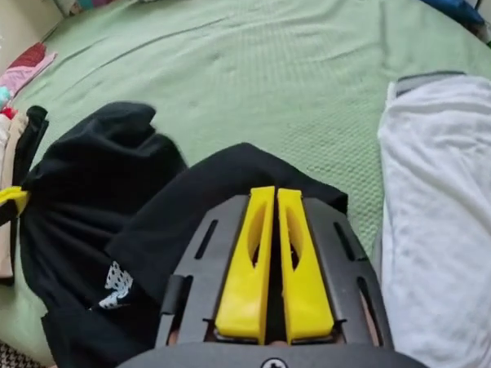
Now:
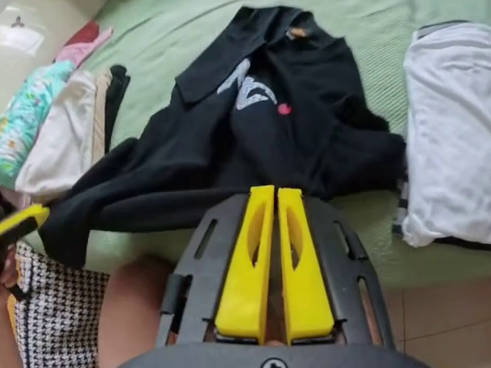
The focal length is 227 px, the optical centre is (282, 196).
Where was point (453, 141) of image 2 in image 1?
[445, 260]
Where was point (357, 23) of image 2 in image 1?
[317, 69]
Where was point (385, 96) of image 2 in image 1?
[351, 182]
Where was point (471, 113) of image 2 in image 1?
[471, 215]
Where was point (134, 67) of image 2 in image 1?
[55, 109]
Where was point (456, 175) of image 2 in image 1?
[444, 312]
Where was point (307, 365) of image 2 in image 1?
on the gripper
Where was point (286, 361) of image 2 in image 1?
on the gripper
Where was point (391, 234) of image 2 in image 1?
out of view
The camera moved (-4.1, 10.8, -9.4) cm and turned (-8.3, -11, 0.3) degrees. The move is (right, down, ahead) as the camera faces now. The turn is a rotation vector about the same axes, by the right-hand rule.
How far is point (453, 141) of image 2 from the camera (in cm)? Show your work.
Match in image 1: (445, 260)
Lens distortion: too large to triangulate
Depth ≈ 24.6 cm
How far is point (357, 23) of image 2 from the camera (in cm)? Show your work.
Match in image 1: (317, 69)
Lens distortion: too large to triangulate
Depth ≈ 38.4 cm
